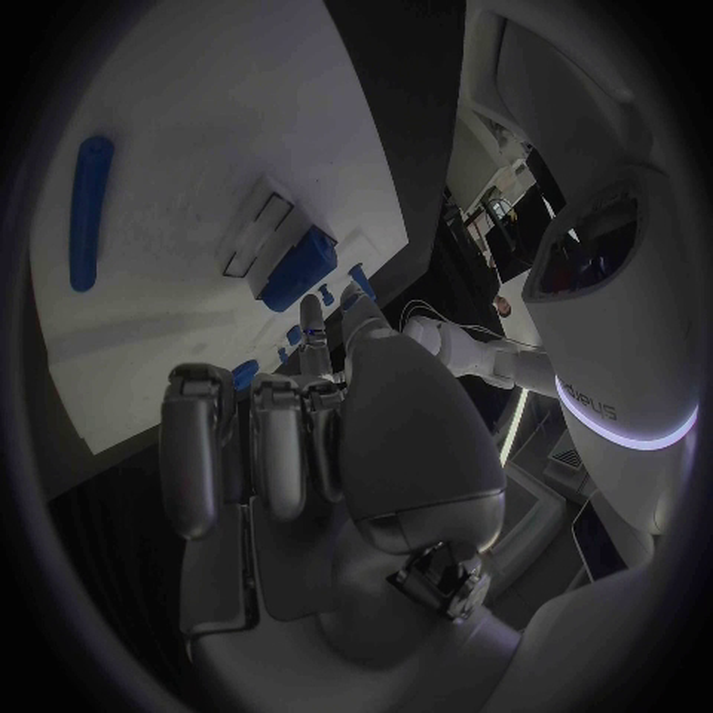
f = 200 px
Could you estimate how far the spot at (450, 214) is from the camera, in cm? No need to be exact. Format: JSON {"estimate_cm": 147}
Under 44 cm from the camera, the spot at (395, 198)? Format: JSON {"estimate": true}
The spot at (510, 220): less than 200 cm from camera? Format: JSON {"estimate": true}
Quick one: depth of the spot at (329, 174), in cm? No need to be exact. Format: JSON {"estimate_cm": 11}
What depth does the camera see the spot at (327, 156) at, in cm? No need to be exact. Format: JSON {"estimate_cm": 10}
Give the depth of the spot at (242, 225) relative to the camera. [cm] No need to be exact. Format: JSON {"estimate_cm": 10}
The spot at (242, 225) is how far from the spot at (329, 174), in cm? No need to be exact. Format: JSON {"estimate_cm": 6}
